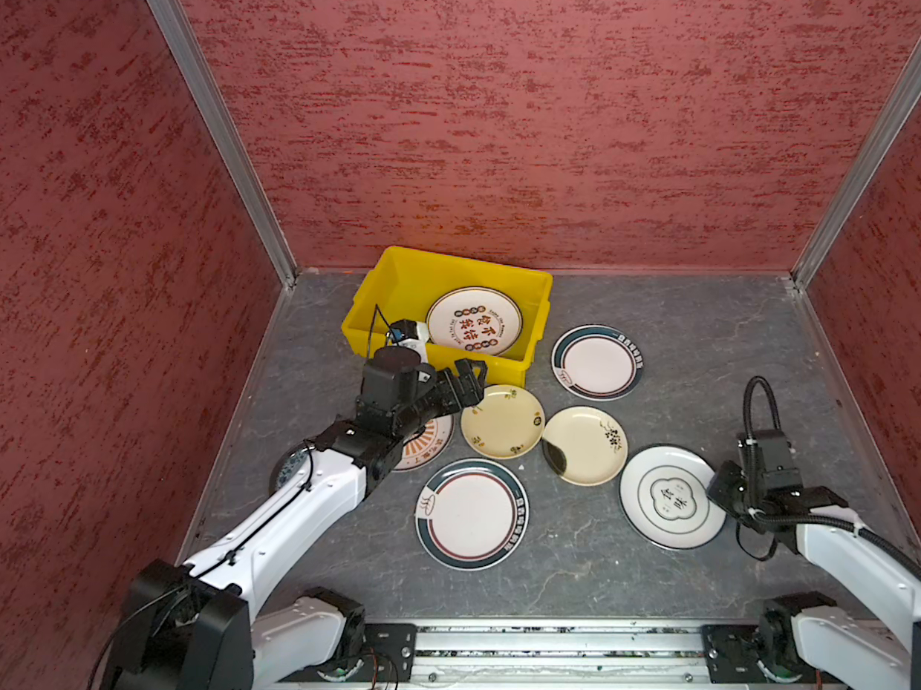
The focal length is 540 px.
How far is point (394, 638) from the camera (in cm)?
75.6
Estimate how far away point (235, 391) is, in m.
1.065
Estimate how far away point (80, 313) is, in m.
0.683
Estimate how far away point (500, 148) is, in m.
1.030
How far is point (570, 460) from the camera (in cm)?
94.8
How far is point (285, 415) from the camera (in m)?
1.005
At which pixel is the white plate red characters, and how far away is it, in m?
(474, 320), 1.130 m
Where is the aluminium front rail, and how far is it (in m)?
(451, 655), 0.763 m
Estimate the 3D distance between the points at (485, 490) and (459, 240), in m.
0.567
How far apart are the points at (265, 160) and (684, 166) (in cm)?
82.7
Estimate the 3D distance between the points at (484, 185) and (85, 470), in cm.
78.6
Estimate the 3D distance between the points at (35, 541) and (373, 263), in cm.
67.3
